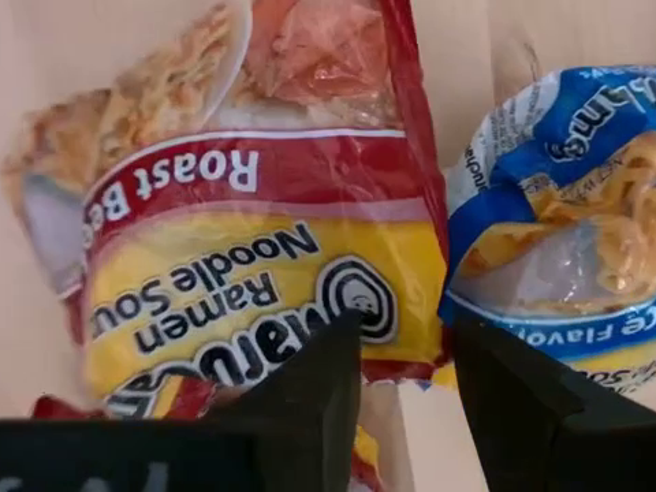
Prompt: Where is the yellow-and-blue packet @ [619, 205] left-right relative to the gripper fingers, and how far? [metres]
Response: Approximately 0.047 metres to the right.

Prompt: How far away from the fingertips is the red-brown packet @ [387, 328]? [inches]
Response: 0.6 inches away.

